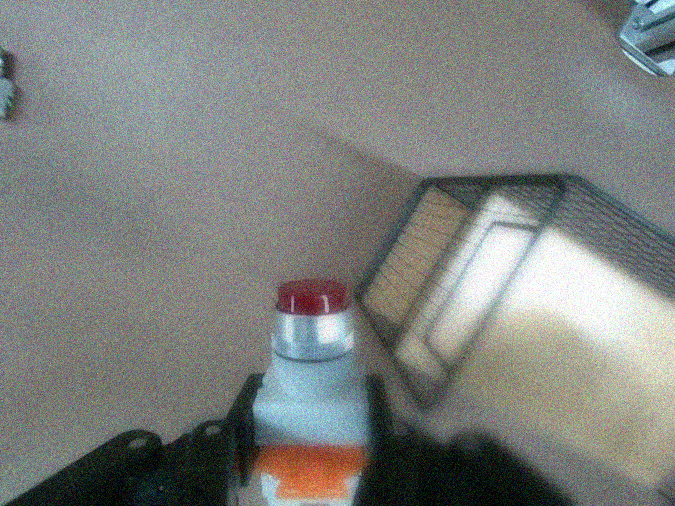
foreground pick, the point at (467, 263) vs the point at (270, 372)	The point at (270, 372).
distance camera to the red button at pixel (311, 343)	13.1 cm.
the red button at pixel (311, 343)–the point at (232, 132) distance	35.3 cm.
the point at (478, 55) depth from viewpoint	43.8 cm.
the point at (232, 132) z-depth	42.8 cm.
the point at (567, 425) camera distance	34.3 cm.
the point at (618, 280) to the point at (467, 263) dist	15.2 cm.
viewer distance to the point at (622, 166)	47.8 cm.
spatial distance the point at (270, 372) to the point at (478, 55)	42.5 cm.
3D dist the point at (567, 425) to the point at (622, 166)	31.7 cm.
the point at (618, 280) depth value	32.9 cm.
